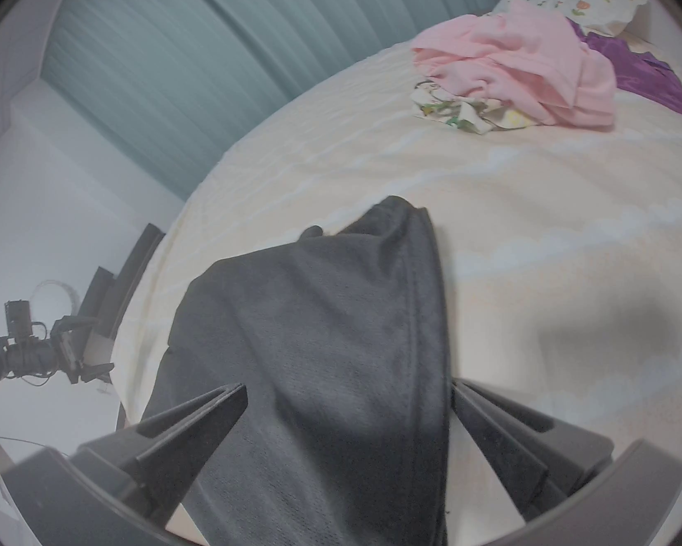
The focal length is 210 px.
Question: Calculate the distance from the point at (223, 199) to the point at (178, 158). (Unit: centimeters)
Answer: ~189.2 cm

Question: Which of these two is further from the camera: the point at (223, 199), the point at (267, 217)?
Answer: the point at (223, 199)

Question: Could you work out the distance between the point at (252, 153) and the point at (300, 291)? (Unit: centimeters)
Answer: ~64.4 cm

